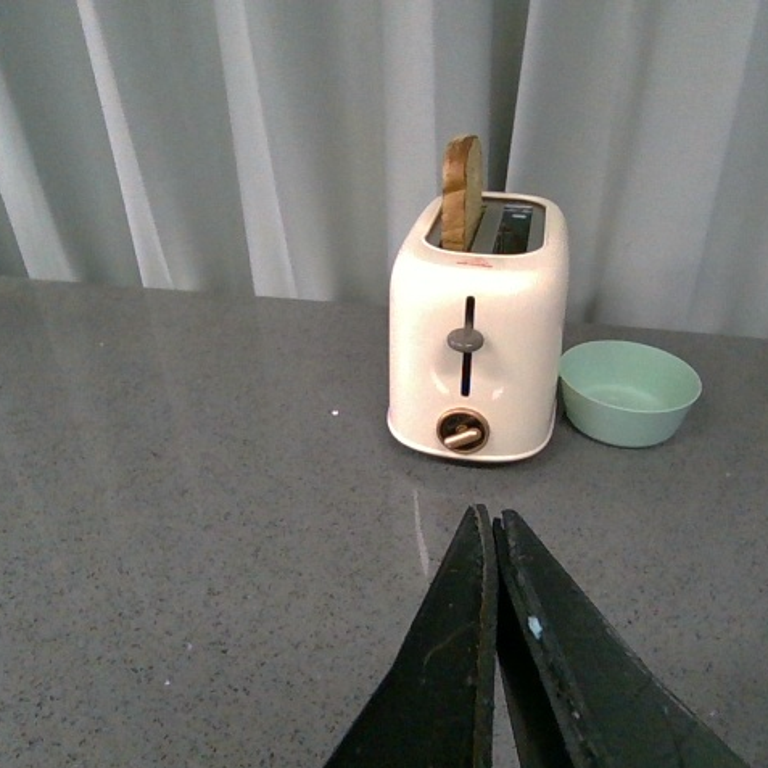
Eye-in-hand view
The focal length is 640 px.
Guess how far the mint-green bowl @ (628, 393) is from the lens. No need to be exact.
It's roughly 60 cm from the lens.
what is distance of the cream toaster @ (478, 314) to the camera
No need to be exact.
It's roughly 43 cm from the lens.
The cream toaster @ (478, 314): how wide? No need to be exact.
Probably around 12 cm.
